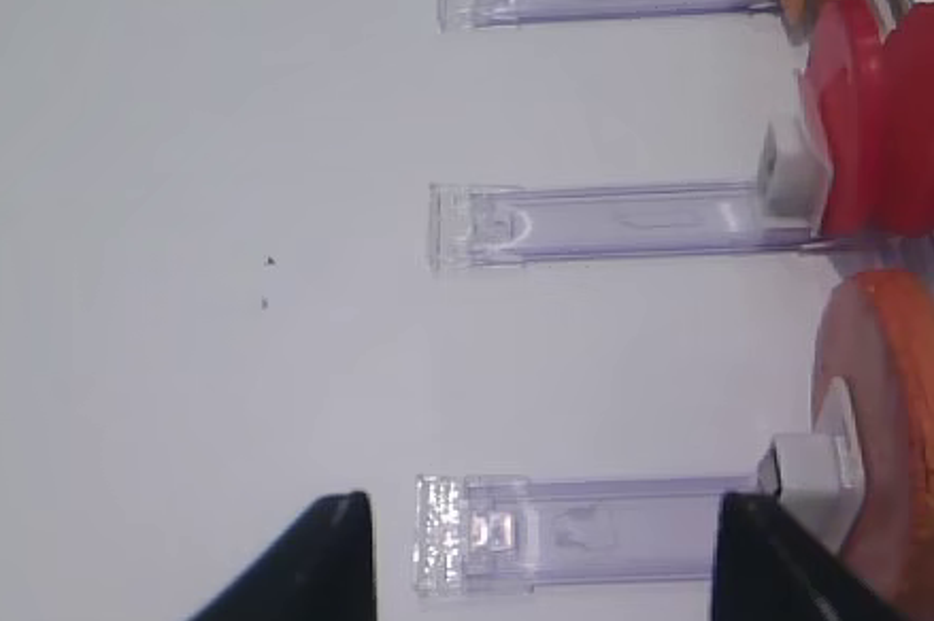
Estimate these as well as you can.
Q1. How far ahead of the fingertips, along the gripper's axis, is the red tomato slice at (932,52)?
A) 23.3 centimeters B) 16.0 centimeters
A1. A

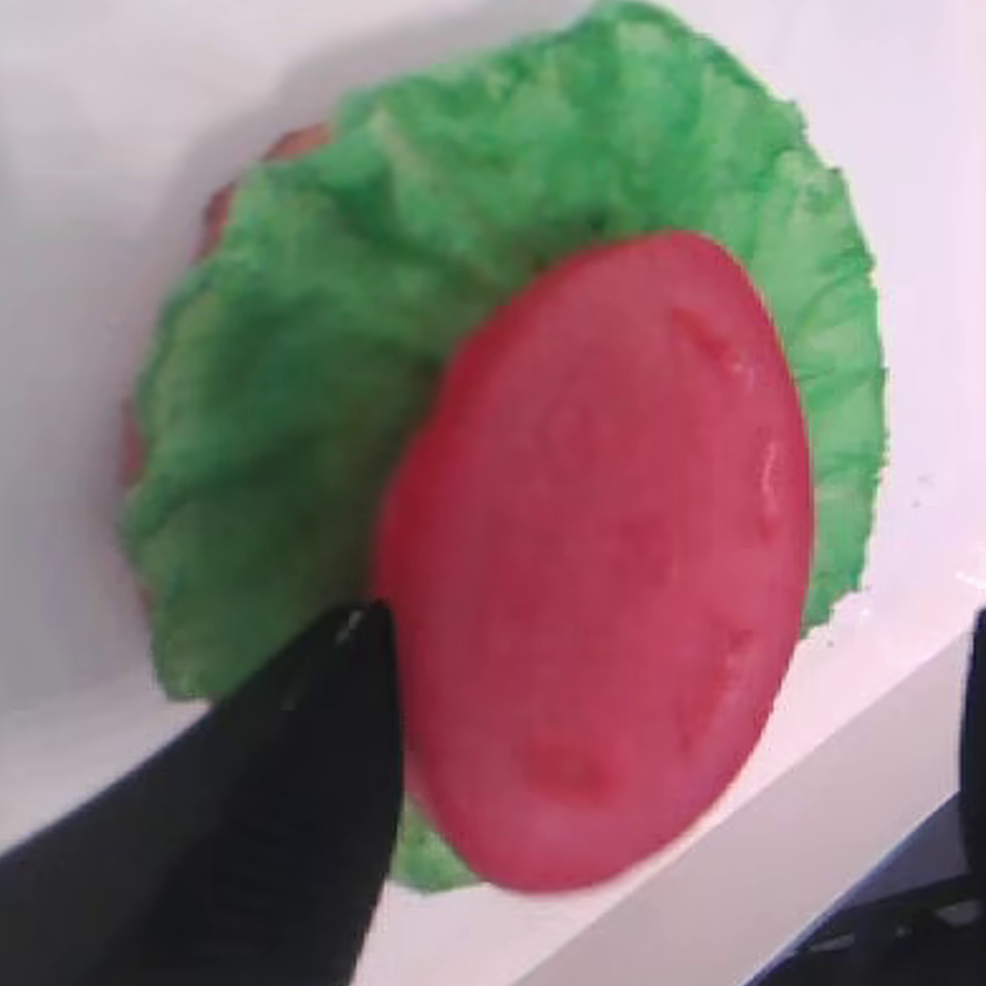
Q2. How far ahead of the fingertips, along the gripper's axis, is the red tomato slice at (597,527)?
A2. 1.1 centimeters

